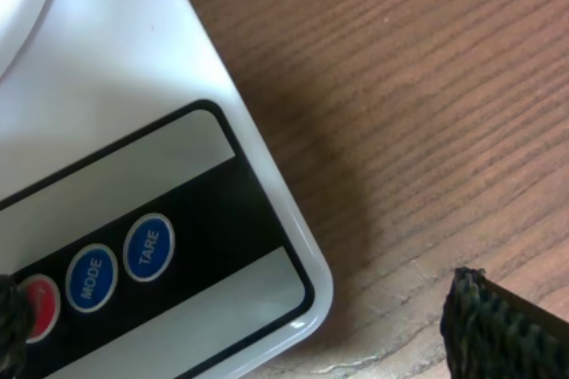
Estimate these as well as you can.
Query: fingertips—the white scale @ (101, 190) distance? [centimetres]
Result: 3.8 centimeters
